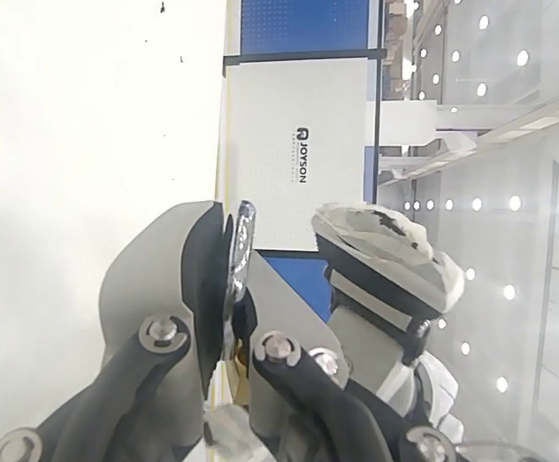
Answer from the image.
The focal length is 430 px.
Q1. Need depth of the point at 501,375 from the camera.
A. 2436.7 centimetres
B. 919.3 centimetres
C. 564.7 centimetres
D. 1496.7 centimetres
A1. C. 564.7 centimetres

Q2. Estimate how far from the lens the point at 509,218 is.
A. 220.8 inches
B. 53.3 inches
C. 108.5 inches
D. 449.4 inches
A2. A. 220.8 inches

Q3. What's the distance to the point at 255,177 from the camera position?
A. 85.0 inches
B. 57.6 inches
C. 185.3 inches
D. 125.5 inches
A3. D. 125.5 inches

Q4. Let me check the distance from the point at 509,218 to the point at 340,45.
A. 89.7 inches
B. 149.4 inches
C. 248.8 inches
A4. B. 149.4 inches

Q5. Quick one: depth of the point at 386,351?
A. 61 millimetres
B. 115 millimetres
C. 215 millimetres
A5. C. 215 millimetres

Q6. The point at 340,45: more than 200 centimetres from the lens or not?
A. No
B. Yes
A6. B. Yes

